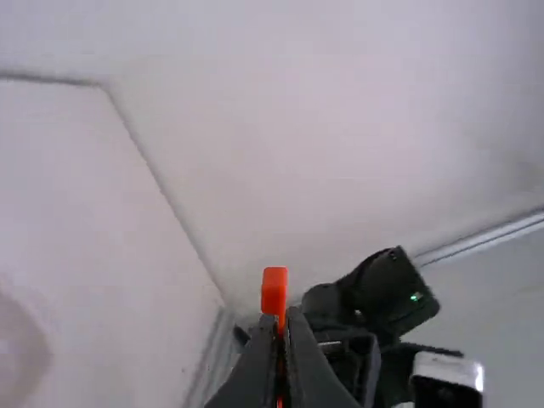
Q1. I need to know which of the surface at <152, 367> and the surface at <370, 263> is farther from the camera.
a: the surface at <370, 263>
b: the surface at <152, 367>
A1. b

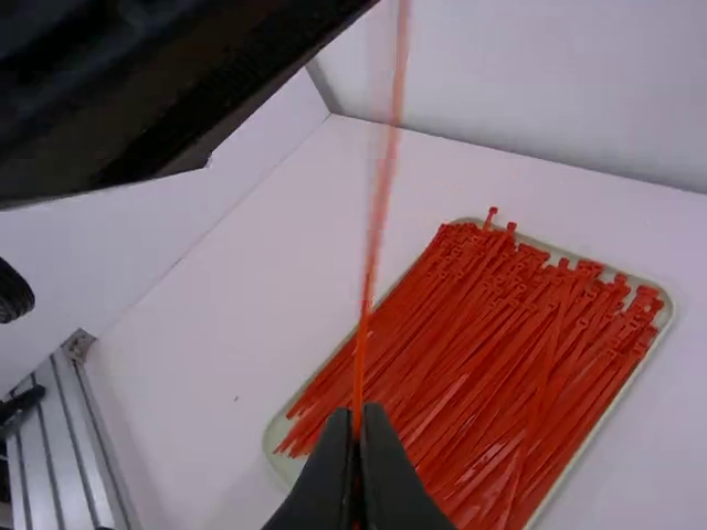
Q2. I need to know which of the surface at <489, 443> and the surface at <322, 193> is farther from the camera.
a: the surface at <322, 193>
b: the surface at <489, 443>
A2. a

